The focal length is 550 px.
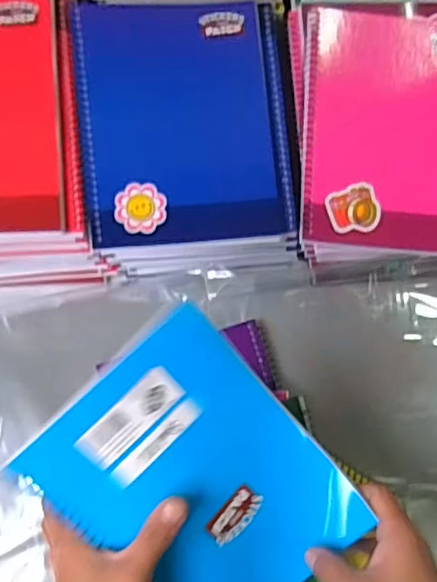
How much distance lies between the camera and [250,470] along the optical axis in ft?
1.143

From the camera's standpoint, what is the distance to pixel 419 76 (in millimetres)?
493

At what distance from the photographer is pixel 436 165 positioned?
46.9cm

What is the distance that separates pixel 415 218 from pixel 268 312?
144mm

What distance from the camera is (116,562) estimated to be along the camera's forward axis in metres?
0.303

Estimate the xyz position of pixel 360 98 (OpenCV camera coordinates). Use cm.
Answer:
(11.5, -14.4, 48.6)

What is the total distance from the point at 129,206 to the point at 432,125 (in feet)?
0.819

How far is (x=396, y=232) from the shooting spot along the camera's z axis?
1.478ft

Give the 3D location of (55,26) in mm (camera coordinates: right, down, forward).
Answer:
(-123, -193, 510)

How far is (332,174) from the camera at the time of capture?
46.4cm

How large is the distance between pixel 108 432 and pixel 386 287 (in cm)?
29.6

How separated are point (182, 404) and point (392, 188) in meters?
0.251

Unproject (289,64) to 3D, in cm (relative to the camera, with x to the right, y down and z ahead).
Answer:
(6.2, -17.5, 51.4)

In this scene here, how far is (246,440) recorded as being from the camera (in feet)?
1.145

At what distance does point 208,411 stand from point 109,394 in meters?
0.062

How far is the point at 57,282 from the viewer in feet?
1.679

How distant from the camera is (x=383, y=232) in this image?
45.1cm

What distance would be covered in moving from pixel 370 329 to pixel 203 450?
22.3 cm
